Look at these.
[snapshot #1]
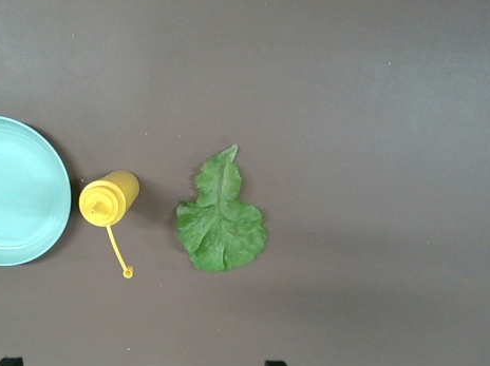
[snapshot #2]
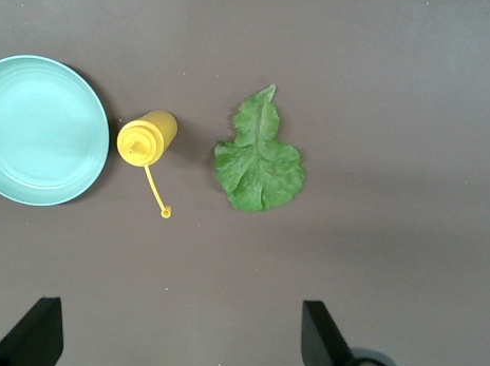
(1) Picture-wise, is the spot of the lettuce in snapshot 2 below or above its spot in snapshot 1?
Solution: Above
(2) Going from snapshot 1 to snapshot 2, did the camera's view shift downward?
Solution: Yes
